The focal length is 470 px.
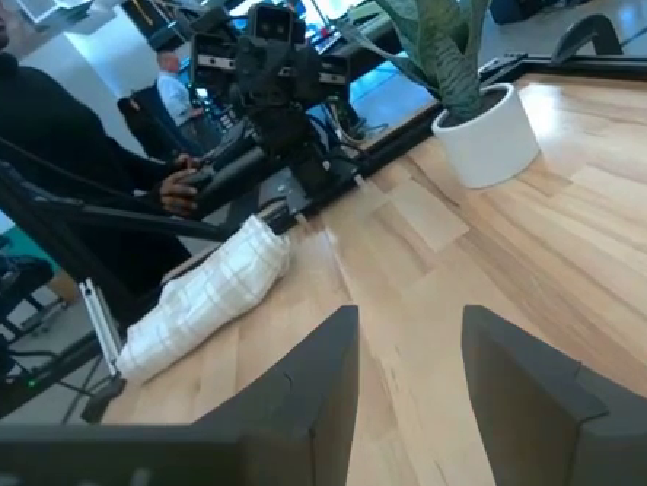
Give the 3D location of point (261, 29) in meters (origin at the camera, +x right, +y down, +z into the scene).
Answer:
(-0.070, -0.248, 0.554)

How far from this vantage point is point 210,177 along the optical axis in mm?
1137

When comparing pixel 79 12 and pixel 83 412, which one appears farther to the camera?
pixel 79 12

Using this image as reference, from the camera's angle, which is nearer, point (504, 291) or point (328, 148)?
point (504, 291)

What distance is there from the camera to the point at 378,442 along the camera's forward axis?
0.307 meters

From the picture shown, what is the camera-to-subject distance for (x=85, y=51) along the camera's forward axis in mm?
4819

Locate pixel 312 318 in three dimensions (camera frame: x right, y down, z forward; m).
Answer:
(-0.009, 0.077, 0.487)

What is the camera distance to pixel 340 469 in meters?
0.078

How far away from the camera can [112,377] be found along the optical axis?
663 millimetres

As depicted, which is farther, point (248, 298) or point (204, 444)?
point (248, 298)

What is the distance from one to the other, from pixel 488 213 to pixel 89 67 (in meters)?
5.321

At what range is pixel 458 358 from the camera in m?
0.324

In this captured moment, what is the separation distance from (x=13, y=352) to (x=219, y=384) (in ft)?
1.763

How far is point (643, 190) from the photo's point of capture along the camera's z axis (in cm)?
34.6

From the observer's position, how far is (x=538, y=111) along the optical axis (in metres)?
0.568

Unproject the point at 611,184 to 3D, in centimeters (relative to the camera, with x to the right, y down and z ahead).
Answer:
(24.5, -5.0, 37.5)

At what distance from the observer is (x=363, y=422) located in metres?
0.329

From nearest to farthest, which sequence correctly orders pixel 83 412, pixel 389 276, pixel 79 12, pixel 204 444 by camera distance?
pixel 204 444
pixel 389 276
pixel 83 412
pixel 79 12

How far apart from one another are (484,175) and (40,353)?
797 millimetres

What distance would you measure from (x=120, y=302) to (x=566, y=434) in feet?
2.575

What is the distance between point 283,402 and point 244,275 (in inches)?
20.67

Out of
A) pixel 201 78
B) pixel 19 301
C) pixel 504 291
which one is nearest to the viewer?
pixel 504 291

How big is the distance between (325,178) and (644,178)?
467 millimetres
